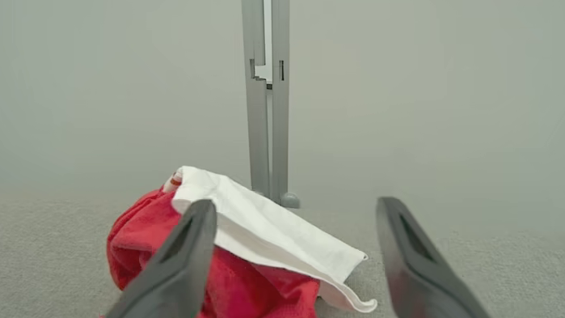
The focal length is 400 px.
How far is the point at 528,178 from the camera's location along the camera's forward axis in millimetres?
711

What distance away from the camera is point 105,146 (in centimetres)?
85.4

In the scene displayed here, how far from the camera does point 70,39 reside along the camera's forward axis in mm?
782

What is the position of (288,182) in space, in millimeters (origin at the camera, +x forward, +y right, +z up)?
(807, 11, -49)

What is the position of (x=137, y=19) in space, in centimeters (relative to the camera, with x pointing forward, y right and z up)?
(74.5, -26.7, 25.6)

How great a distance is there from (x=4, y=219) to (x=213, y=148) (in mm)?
411

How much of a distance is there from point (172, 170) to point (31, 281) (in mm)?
507

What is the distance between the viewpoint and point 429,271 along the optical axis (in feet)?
0.266

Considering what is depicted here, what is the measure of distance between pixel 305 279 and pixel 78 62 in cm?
76.0

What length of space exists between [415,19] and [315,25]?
163 mm

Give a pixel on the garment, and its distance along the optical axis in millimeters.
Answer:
(265, 309), 235 millimeters

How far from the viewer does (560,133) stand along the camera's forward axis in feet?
2.221

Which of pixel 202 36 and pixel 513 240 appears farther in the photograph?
pixel 202 36

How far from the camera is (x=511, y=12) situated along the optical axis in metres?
0.632

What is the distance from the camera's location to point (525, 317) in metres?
0.304

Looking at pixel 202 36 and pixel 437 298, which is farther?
pixel 202 36

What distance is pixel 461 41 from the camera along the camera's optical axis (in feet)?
2.165

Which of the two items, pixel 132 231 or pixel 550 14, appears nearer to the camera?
pixel 132 231
